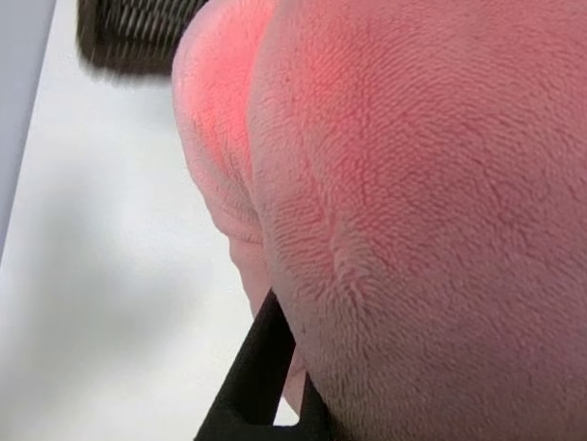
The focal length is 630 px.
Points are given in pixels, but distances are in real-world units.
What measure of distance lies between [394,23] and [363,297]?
0.028 meters

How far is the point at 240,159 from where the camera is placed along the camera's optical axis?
0.087m

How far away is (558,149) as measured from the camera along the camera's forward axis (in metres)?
0.058

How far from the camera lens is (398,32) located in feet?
0.211

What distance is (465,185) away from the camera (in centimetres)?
6.0

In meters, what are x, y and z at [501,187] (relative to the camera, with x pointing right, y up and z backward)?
(0.020, 0.003, -0.059)

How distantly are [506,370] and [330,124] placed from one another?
0.031 m

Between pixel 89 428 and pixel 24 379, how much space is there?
0.347ft

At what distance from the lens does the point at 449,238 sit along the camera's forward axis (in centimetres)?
6.1

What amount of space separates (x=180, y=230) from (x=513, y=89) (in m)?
0.468

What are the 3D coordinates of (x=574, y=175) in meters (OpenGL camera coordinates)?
(0.027, 0.004, -0.058)

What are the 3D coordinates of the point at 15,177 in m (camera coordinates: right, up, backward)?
(-0.271, 0.042, -0.670)

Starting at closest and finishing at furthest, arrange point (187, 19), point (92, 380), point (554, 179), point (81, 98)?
1. point (554, 179)
2. point (187, 19)
3. point (92, 380)
4. point (81, 98)

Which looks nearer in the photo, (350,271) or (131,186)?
(350,271)

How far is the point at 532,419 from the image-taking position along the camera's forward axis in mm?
64

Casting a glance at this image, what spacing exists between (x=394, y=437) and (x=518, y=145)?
36 mm

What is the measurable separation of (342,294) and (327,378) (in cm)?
1.2

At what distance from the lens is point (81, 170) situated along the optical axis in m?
0.608

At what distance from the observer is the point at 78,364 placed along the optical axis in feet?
1.858

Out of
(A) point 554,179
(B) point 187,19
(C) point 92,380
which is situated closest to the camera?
(A) point 554,179

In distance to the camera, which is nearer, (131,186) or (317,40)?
(317,40)

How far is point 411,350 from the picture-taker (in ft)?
0.212

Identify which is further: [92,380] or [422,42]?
[92,380]
